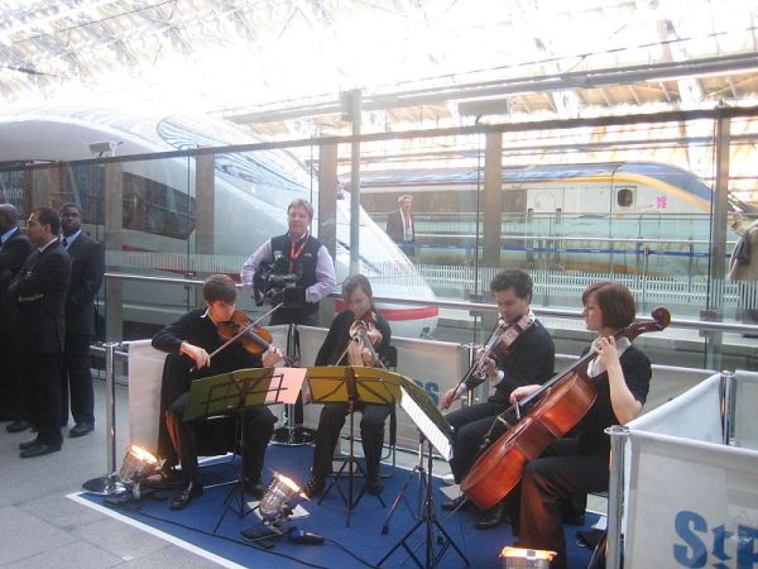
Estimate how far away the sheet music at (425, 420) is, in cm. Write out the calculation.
Endpoints: (400, 399), (452, 456)
Real size ≈ 33.1 cm
Apparent size = √((452 - 400)² + (456 - 399)²) = 77 px
Focal length ≈ 750 px
Depth = focal length × real size / apparent size = 750 × 33.1 / 77 = 322.4 cm
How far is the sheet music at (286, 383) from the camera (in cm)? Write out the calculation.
Endpoints: (265, 403), (306, 368)
Real size ≈ 29.4 cm
Apparent size = √((306 - 265)² + (403 - 368)²) = 54 px
Depth = focal length × real size / apparent size = 750 × 29.4 / 54 = 408.3 cm
